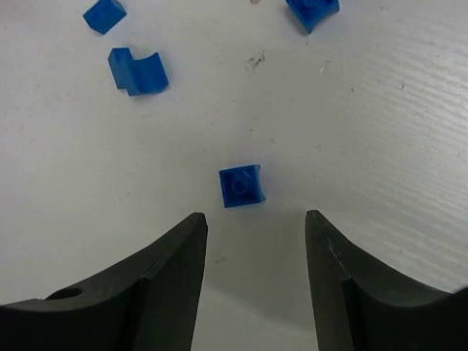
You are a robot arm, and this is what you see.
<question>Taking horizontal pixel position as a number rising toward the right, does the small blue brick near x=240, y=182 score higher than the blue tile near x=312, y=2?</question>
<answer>no</answer>
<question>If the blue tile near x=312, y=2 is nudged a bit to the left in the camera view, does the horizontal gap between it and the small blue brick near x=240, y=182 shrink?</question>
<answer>yes</answer>
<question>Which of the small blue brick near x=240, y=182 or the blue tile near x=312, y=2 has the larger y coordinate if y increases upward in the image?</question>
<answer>the blue tile</answer>
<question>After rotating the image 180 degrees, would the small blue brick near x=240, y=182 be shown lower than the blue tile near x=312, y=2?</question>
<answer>no</answer>
